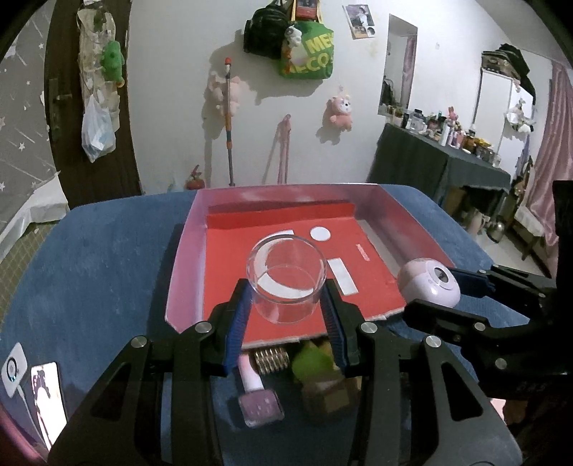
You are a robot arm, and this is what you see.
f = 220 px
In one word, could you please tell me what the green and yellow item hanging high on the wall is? Bag
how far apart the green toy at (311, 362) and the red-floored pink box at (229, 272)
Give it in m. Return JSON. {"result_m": 0.160}
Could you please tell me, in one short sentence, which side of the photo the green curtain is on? The curtain is on the right side, but it is pink rather than green.
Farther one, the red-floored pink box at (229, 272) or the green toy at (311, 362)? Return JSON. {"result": "red-floored pink box"}
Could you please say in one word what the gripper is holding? Glass
